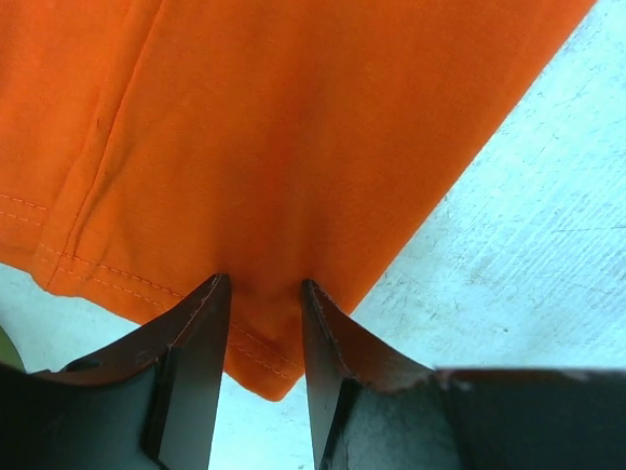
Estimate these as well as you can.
Input: How far back from the lens is the cloth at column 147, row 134?
A. 7.2 centimeters
B. 13.2 centimeters
C. 24.3 centimeters
D. 44.8 centimeters
Output: B.
Input: How far to the side of the end effector does the cloth lie?
A. 3.6 centimeters right
B. 3.6 centimeters left
Output: B.
